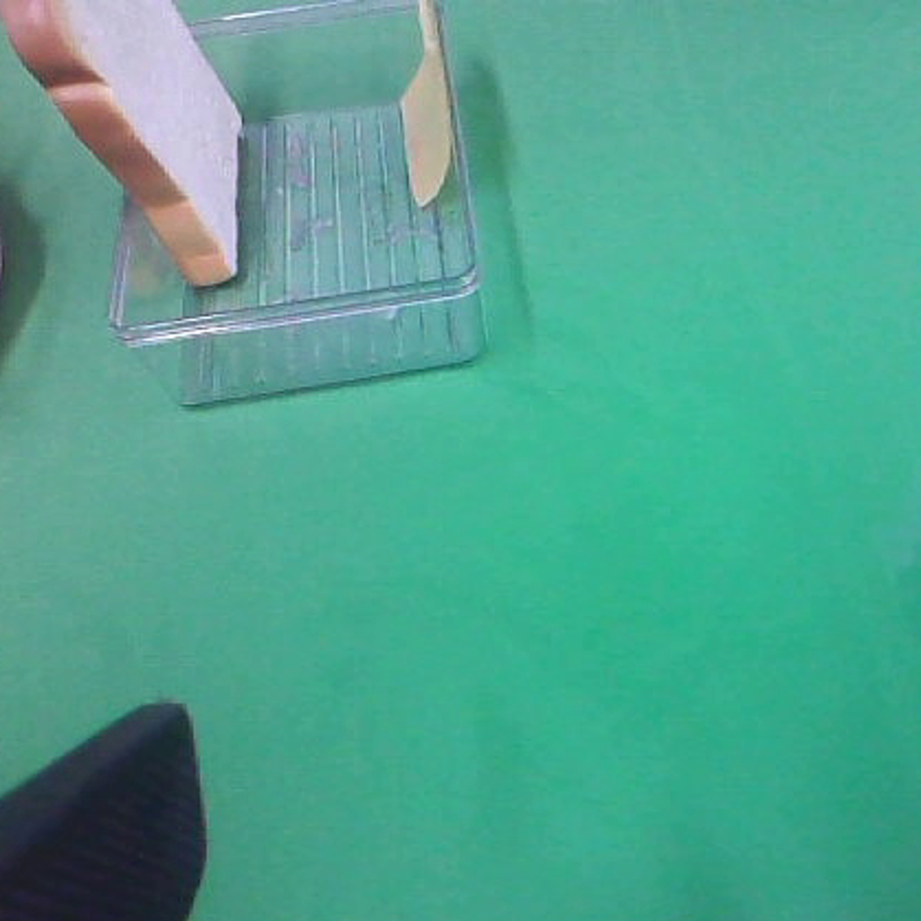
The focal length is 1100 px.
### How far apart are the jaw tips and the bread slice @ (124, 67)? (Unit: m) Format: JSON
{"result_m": 0.370}

